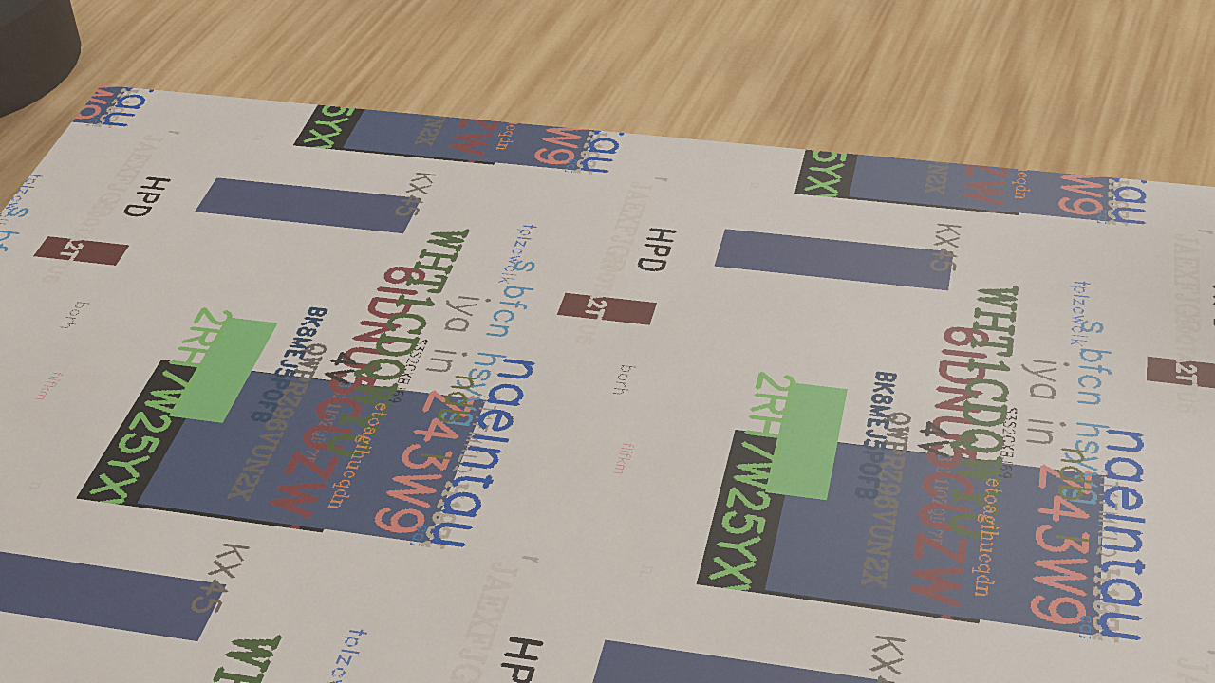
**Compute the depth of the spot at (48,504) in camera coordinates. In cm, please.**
Approximately 27.9 cm.

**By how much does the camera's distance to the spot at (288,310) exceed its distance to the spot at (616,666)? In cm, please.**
Roughly 6.1 cm.

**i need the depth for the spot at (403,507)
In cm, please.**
27.5 cm, roughly.

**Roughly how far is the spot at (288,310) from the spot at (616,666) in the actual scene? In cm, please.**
~9.5 cm

